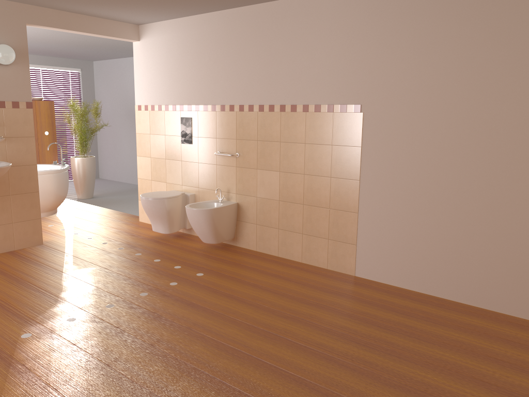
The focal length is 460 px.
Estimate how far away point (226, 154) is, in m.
4.471
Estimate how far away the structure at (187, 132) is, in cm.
485.5
